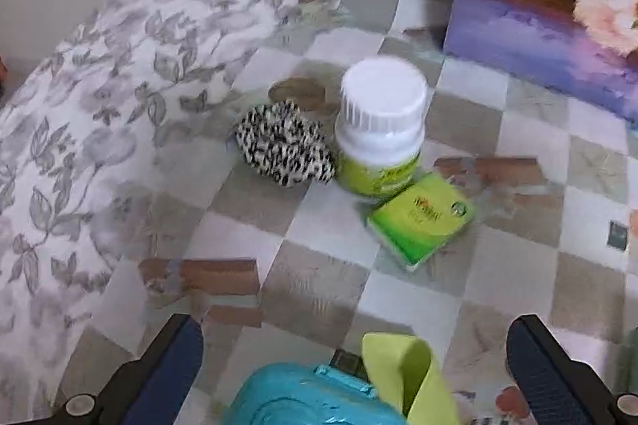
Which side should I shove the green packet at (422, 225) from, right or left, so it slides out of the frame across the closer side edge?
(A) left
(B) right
A
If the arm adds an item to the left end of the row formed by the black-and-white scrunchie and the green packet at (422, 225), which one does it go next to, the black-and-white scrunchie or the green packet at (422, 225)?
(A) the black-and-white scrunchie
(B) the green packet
A
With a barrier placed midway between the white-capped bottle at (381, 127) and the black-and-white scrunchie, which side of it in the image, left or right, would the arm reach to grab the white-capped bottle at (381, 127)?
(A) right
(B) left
A
